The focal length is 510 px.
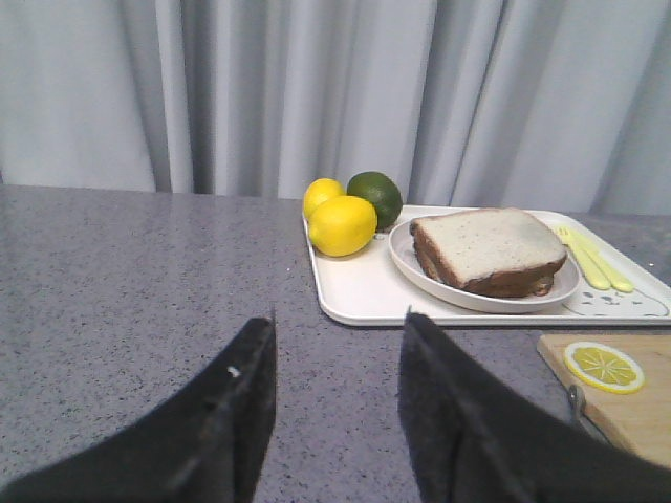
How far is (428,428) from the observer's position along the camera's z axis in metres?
0.095

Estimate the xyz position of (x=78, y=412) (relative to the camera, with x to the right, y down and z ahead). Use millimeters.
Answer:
(-169, 120, 339)

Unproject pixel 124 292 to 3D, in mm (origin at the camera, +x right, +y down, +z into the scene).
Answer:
(-192, 59, 469)

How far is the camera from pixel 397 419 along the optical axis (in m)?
0.359

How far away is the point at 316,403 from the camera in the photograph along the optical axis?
1.197 feet

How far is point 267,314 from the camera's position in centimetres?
45.9

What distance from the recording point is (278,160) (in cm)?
69.3

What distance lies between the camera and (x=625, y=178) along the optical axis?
31.44 inches

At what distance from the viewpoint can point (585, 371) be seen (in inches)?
15.95

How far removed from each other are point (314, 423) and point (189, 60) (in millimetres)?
474

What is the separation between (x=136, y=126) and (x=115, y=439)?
2.117 ft

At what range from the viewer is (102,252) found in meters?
0.534

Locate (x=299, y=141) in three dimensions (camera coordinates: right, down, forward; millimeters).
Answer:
(-48, -112, 669)

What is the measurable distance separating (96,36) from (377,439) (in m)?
0.535

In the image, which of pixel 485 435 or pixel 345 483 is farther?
pixel 345 483

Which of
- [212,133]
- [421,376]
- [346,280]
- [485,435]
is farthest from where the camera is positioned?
[212,133]

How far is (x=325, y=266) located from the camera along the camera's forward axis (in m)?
0.545

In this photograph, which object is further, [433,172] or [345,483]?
[433,172]

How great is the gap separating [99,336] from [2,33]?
39.9 centimetres

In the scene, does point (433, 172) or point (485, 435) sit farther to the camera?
point (433, 172)

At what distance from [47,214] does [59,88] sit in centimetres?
15.1

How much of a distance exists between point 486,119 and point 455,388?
0.652 m

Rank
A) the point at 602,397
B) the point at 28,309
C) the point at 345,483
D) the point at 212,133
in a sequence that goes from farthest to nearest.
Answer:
1. the point at 212,133
2. the point at 28,309
3. the point at 602,397
4. the point at 345,483
